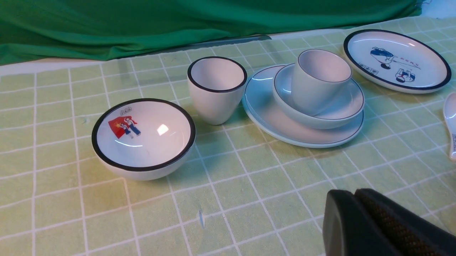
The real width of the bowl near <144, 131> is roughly 0.110m.
